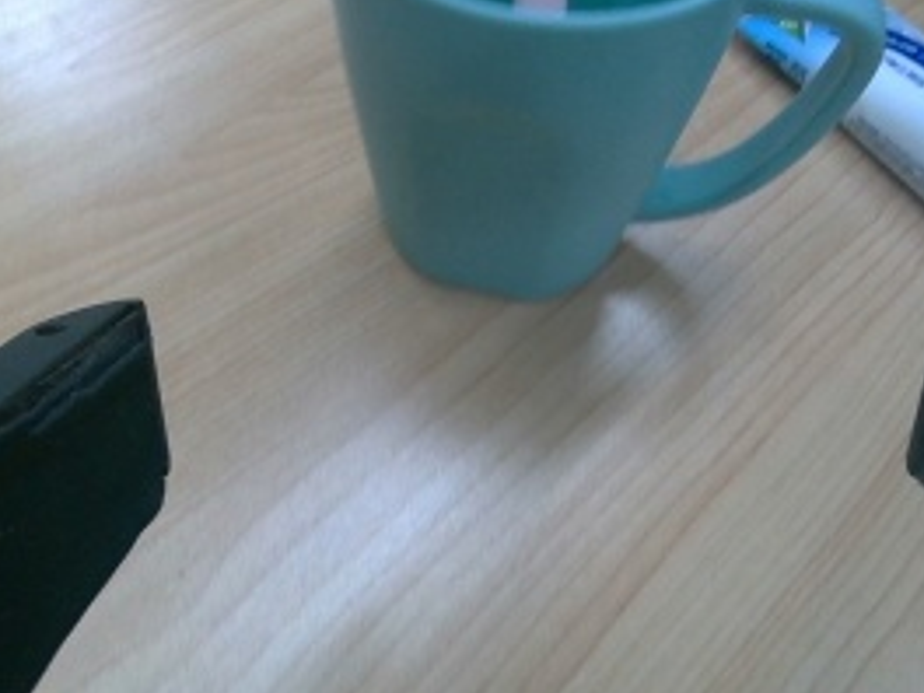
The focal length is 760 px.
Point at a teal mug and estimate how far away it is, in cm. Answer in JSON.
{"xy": [544, 96], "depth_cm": 13.5}
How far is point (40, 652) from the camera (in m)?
0.07
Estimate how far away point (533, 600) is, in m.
0.17
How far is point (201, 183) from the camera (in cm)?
22.5
